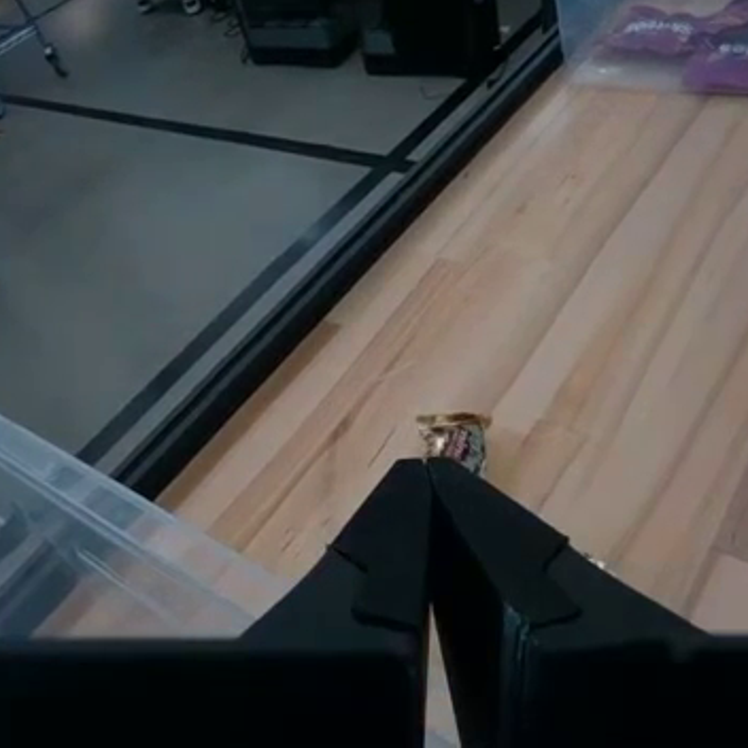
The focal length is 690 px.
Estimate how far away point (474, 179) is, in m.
0.50
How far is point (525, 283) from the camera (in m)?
0.41
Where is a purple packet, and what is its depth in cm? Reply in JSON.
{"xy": [651, 32], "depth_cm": 48.8}
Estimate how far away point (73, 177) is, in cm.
267.8
